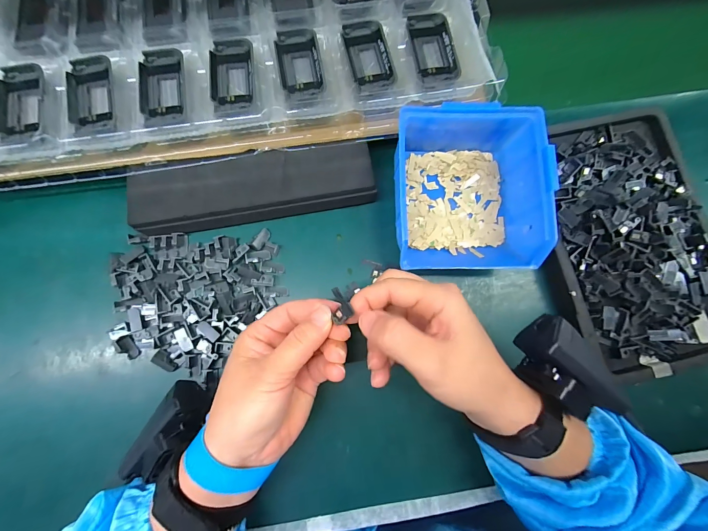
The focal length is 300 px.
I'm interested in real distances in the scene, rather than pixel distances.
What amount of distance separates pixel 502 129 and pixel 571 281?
5.96 inches

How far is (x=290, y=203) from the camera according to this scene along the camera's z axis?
0.273 m

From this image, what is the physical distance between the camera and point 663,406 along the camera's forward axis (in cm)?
27.5

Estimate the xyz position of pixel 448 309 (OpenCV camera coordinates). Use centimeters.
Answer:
(5.7, 2.7, 18.5)

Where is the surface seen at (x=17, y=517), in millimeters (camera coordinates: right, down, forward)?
(-286, 214, 258)

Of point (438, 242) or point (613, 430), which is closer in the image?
point (613, 430)

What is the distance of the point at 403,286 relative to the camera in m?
0.196

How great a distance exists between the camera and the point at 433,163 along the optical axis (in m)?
0.305

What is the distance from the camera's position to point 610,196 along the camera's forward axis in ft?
0.912

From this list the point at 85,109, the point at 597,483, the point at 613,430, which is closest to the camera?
the point at 597,483

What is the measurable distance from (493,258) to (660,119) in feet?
0.725

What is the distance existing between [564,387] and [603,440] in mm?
67

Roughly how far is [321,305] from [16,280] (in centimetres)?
30.5

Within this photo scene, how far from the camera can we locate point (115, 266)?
0.923 ft

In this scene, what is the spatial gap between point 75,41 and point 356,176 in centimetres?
27.5

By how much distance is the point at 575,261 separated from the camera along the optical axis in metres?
0.283

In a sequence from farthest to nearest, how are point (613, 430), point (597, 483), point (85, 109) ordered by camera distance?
point (85, 109) → point (613, 430) → point (597, 483)

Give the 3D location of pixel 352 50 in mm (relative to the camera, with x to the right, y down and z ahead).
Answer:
(-2, -194, 273)

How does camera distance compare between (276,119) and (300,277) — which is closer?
(276,119)

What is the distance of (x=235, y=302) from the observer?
281mm

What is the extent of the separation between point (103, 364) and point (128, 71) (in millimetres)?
260

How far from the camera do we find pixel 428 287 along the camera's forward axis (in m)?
0.193
